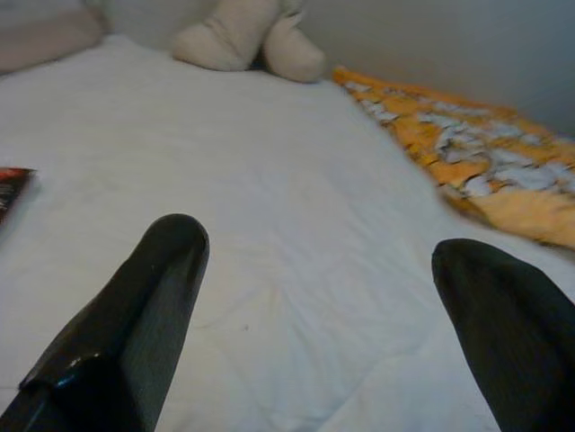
How far into the scene is the point at (279, 207), counting from the camera, in inches?
=> 19.2
How far into the scene is the point at (244, 211), counting from the camera, in inches?
=> 18.1
How far into the scene is the point at (277, 301), counting from the camera, in inches?
=> 13.5
How far into the scene is the point at (285, 162), counting from the camera, in inches?
=> 24.4
How far into the scene is the point at (319, 365), counting from the camera, in inches?
=> 12.1
How far into the scene is the point at (420, 385), counting from the camera, in inches?
=> 12.4
For this image, is the point at (404, 249) less than 9 in away from the camera? Write 1 for yes and 0 for no.
=> 0
how far away is the point at (404, 249) from the point at (277, 301)
In inches, please.
=> 8.0
